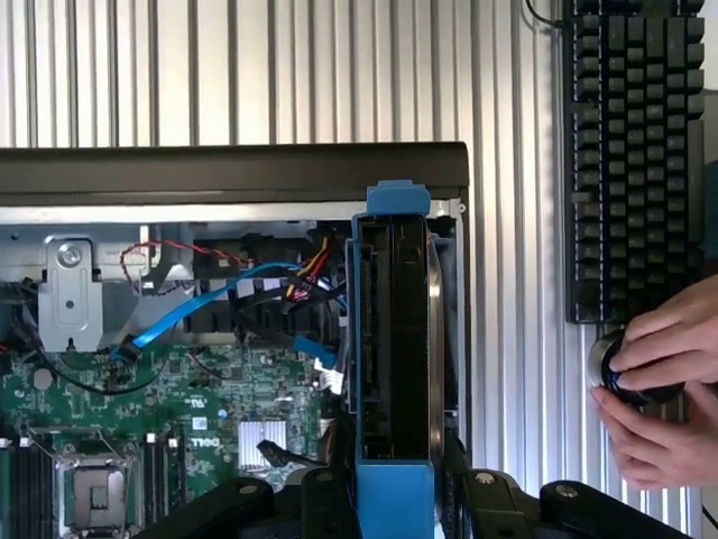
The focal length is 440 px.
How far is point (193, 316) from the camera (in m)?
0.341
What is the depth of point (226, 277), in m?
0.334
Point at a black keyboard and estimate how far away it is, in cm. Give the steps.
Position in the image: (634, 53)
Endpoints: (567, 161), (702, 161)
Apparent span = 702 − 567 = 135 px
Actual span ≈ 12.2 cm
Depth = focal length × actual span / apparent span = 440 × 12.2 / 135 = 39.8 cm
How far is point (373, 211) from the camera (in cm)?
12.8
